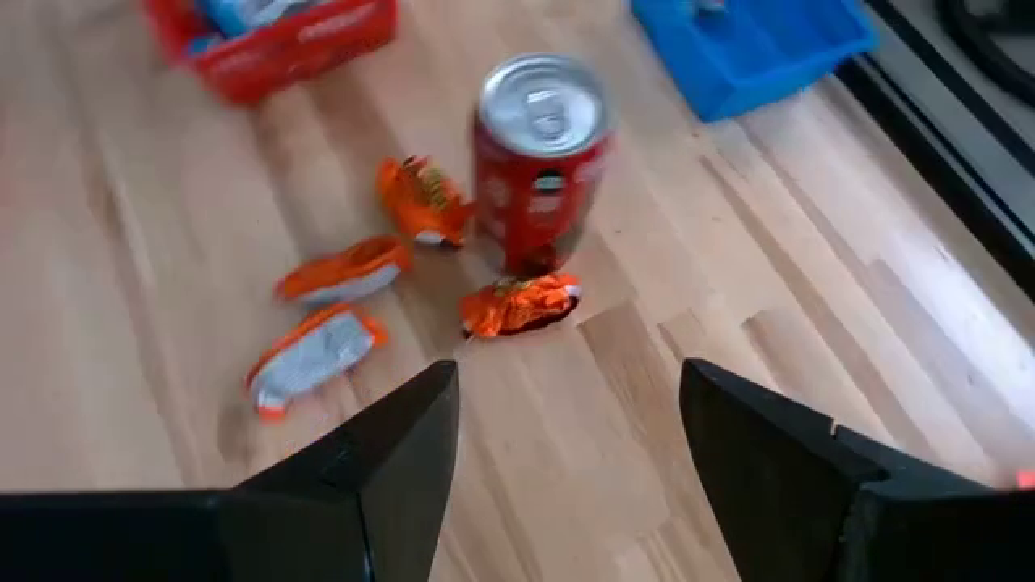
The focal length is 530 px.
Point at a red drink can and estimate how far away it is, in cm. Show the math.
Position in the image: (542, 154)
Edge pixels: (474, 165), (604, 165)
Apparent size = 604 - 474 = 130 px
True size ≈ 5.7 cm
Distance = focal length * true size / apparent size = 530 * 5.7 / 130 = 23.2 cm
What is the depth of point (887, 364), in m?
0.319
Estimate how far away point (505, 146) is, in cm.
21.3
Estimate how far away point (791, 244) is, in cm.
34.4
